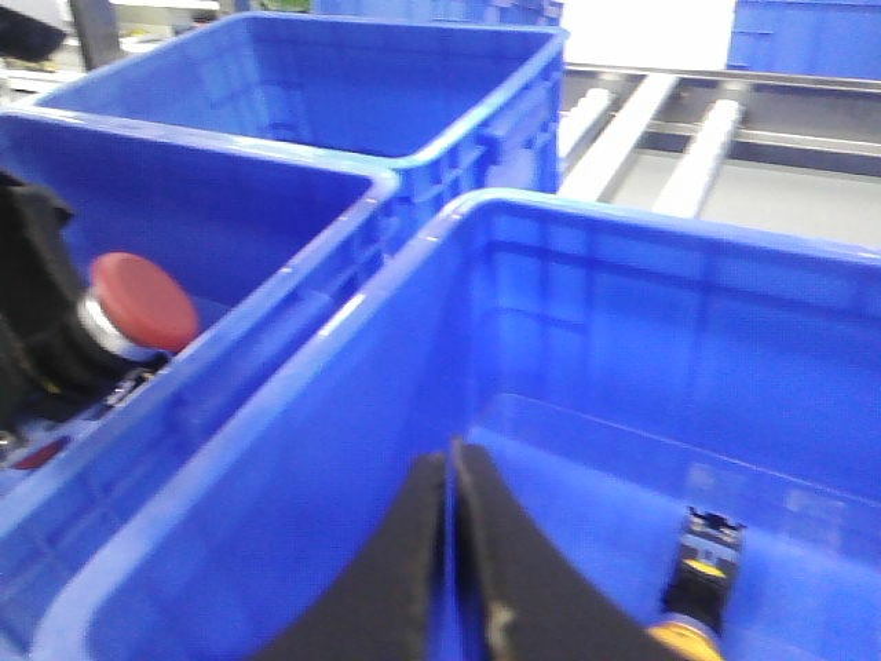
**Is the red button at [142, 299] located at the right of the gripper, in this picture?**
No.

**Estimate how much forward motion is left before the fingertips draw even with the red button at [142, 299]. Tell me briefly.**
About 10.6 cm along the axis.

